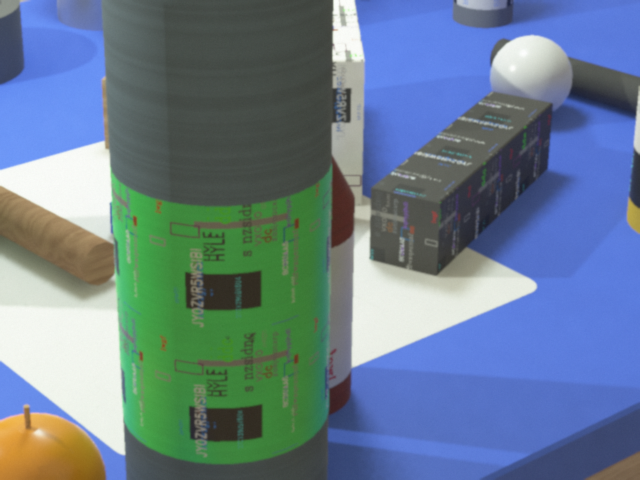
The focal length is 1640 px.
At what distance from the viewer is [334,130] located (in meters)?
0.959

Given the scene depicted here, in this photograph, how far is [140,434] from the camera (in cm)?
67.7

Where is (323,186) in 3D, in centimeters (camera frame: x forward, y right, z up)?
(63.9, 0.1, 2.1)

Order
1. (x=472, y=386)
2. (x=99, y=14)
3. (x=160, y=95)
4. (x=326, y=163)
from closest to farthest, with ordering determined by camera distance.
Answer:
(x=160, y=95) → (x=326, y=163) → (x=472, y=386) → (x=99, y=14)

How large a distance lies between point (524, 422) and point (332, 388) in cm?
9.1

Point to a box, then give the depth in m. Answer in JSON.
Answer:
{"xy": [459, 182], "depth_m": 0.903}

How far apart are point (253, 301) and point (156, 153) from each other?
2.76 inches

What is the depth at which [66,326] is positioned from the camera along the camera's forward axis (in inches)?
33.32

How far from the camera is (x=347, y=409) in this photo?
0.777 meters

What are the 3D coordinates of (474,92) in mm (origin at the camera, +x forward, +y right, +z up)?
(1152, 108, 104)

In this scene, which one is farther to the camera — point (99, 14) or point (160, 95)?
point (99, 14)

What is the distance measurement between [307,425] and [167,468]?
0.060 metres

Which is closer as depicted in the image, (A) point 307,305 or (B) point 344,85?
(A) point 307,305

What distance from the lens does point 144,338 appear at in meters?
0.652

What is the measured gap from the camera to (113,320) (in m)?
0.853

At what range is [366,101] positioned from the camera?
1135 mm

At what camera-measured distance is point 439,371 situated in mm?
810

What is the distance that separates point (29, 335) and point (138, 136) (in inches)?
10.02
